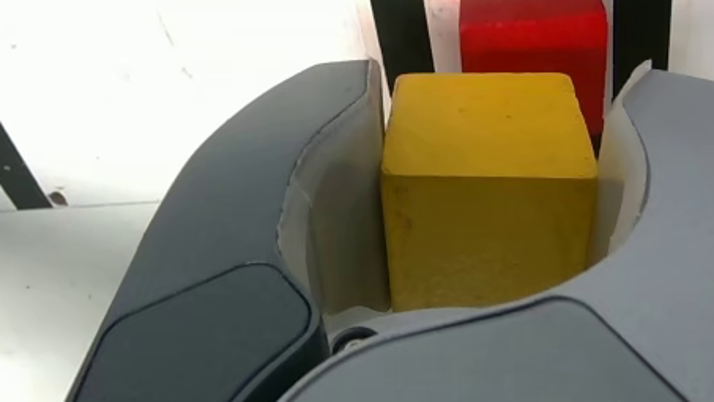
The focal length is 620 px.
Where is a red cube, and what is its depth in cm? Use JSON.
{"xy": [531, 21], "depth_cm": 15.7}
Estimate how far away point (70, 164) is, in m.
0.269
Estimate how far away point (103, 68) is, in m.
0.239
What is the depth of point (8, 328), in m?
0.343
